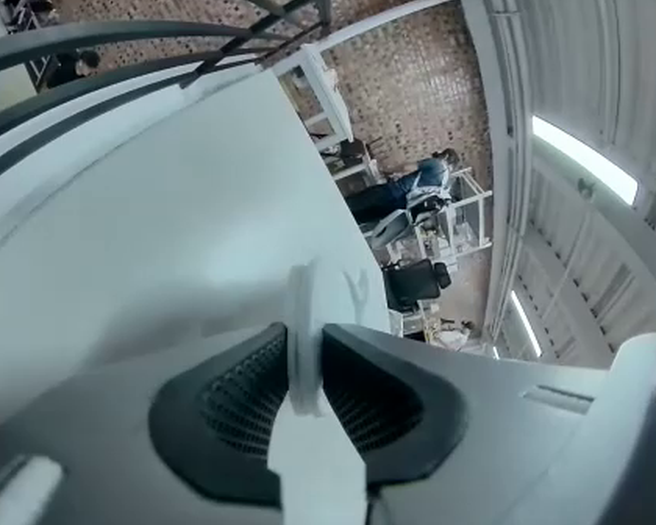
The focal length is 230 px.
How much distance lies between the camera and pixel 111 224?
0.085 metres

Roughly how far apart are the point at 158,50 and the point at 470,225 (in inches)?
179.39

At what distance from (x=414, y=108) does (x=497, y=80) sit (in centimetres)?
110.2

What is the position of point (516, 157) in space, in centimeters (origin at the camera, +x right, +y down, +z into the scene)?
(253.3, -125.6, 250.9)

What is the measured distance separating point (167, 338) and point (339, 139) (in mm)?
1387

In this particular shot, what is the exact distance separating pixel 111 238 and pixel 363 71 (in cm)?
283.3

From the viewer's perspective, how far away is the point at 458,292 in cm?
507.0

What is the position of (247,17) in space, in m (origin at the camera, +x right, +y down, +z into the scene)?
(-0.742, -2.333, 1.441)

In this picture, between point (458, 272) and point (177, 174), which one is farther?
point (458, 272)

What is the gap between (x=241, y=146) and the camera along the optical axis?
19.7cm

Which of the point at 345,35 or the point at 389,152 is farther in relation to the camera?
the point at 389,152

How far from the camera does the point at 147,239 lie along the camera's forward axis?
0.339 ft

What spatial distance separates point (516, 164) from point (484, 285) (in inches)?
120.35

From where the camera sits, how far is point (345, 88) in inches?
84.91

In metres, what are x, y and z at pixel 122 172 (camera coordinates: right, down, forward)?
(-0.107, -0.042, 0.091)

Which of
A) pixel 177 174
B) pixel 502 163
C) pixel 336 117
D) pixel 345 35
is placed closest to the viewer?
pixel 177 174

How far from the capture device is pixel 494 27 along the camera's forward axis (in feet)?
4.874

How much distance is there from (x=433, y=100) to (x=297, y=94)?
1.602 m

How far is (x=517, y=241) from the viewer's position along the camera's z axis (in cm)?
346.7

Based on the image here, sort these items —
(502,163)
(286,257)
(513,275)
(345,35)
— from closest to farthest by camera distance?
(286,257), (345,35), (502,163), (513,275)

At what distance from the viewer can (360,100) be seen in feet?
7.443

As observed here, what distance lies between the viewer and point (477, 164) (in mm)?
2894

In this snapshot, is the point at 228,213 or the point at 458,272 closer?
the point at 228,213
